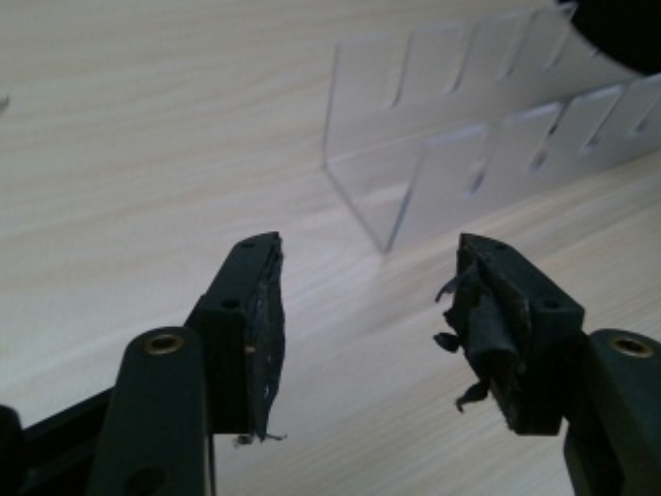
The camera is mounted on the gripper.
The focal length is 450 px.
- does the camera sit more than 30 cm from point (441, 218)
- no
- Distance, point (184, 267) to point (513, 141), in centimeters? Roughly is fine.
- Approximately 15 cm.
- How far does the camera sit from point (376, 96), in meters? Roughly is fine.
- About 0.22 m.
